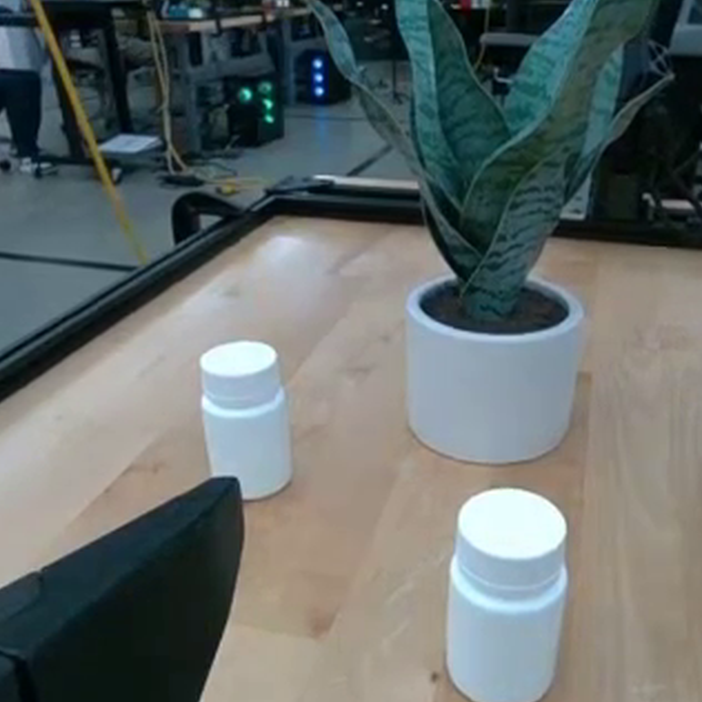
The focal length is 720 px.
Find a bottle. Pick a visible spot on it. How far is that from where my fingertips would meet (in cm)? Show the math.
Where the fingertips would meet: at (490, 495), depth ≈ 11.0 cm
Bottle: at (509, 560), depth ≈ 22.7 cm
Ahead = object depth - fingertip depth = 22.7 - 11.0 = 11.7 cm
Right of the fingertips ≈ 1.7 cm
Down from the fingertips ≈ 4.1 cm
Total distance = sqrt(ahead^2 + right^2 + down^2) = sqrt(11.7^2 + 1.7^2 + 4.1^2) = 12.5 cm
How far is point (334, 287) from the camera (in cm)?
60.6
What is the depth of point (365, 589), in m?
0.31
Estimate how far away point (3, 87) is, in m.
3.92
